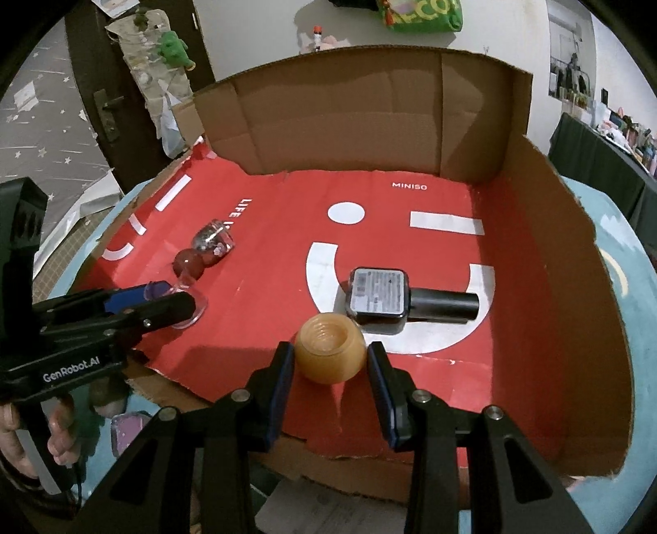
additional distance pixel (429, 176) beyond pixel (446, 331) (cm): 10
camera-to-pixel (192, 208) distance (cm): 24
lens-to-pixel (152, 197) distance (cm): 21
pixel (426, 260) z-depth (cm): 17
